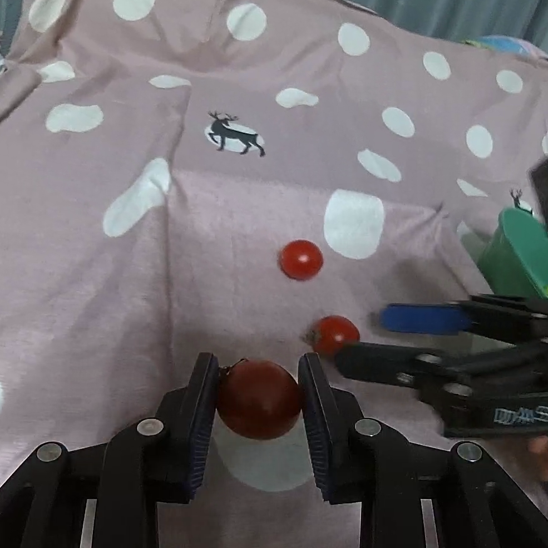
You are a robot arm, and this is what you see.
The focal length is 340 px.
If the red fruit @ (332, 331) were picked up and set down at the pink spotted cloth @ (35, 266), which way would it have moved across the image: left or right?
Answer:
left
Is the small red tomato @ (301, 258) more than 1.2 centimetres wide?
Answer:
yep
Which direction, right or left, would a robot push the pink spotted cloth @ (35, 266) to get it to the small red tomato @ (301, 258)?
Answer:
right
